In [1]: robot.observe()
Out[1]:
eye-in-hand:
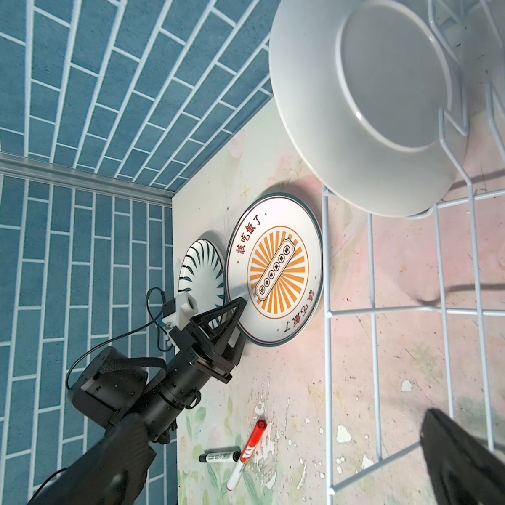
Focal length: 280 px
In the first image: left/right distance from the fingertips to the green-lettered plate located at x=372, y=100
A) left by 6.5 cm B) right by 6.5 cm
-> B
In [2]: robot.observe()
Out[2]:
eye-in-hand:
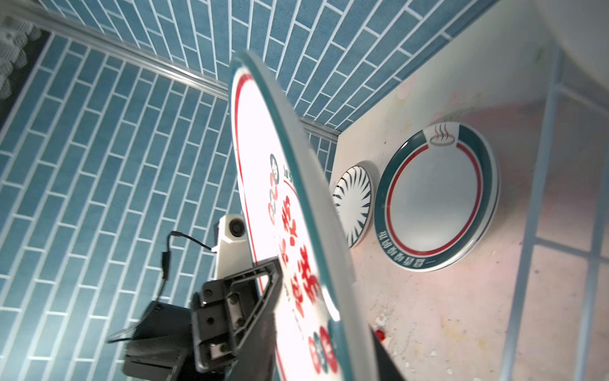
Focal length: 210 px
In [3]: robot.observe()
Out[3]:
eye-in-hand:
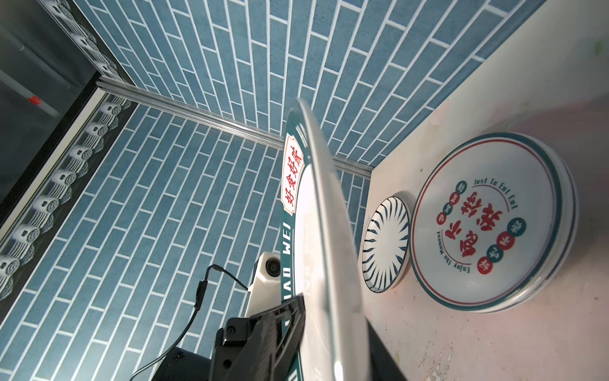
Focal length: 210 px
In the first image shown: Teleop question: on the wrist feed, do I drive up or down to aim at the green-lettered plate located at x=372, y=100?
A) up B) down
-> A
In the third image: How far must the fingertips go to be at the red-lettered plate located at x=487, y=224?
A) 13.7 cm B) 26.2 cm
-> B
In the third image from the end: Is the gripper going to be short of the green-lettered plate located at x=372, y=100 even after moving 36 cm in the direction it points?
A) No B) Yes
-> A
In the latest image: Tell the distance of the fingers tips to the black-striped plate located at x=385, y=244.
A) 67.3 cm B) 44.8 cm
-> B
